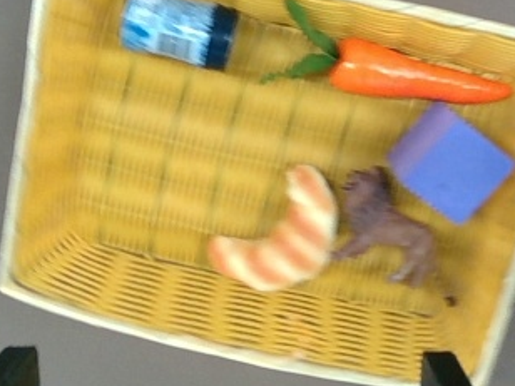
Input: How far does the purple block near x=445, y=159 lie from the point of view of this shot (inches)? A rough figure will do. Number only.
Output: 18
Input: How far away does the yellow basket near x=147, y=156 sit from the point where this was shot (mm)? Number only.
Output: 534
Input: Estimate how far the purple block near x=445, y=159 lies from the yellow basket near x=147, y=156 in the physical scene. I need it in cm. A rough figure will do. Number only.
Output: 24
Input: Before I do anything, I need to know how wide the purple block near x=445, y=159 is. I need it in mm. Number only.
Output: 76
